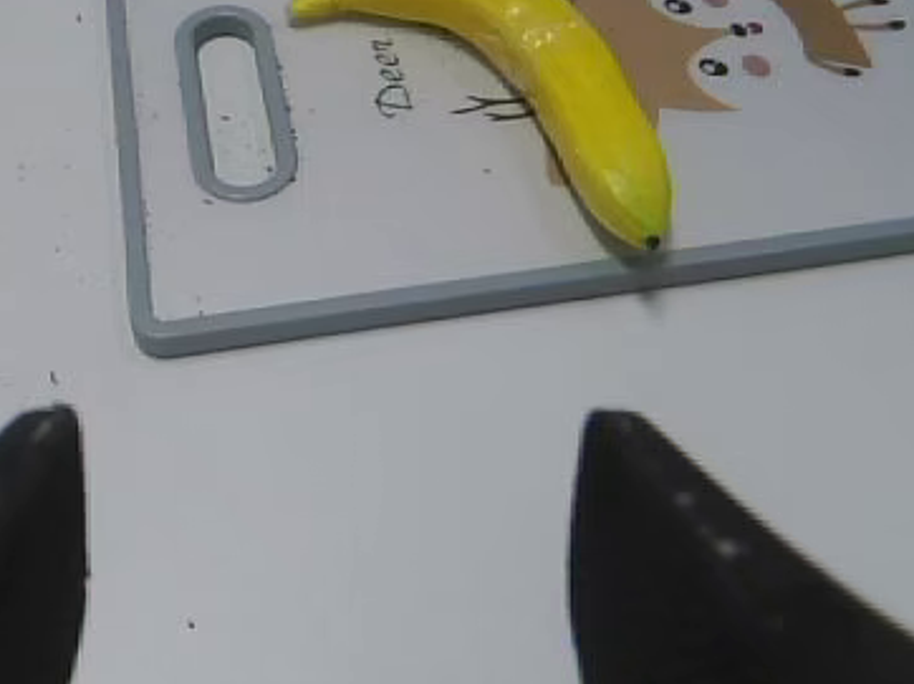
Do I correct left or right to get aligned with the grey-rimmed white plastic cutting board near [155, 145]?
Left.
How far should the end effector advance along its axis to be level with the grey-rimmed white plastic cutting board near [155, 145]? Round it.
35 cm.
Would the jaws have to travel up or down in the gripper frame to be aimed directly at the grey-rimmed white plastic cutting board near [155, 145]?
Down.
